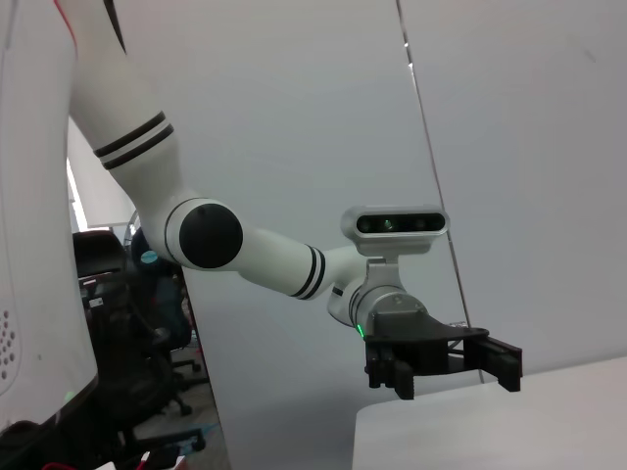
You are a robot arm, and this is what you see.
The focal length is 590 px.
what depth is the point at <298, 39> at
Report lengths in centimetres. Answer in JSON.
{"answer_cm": 82.4}

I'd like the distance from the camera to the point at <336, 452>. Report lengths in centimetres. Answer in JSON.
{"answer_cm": 87.3}

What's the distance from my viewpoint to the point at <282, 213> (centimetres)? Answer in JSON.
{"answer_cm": 84.7}

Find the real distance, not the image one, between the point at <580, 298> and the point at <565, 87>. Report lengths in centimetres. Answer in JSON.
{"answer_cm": 28.6}

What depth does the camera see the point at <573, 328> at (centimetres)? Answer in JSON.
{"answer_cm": 82.7}

